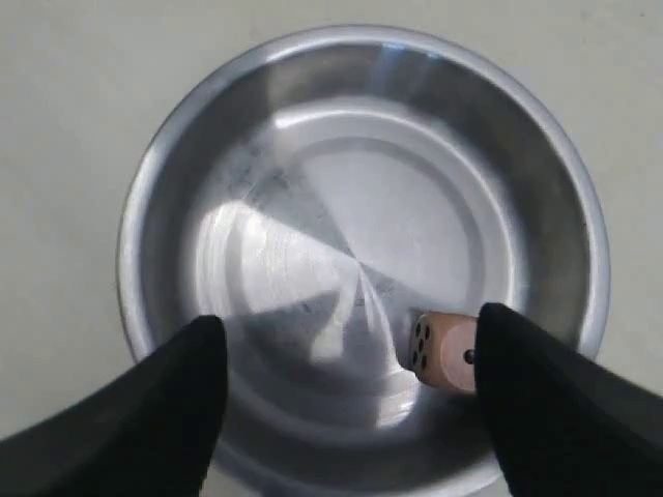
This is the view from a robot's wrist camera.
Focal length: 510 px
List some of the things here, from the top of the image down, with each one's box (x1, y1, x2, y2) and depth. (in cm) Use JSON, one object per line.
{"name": "stainless steel bowl", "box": [118, 27, 609, 496], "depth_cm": 24.0}
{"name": "wooden die", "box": [409, 312, 477, 393], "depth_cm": 19.6}

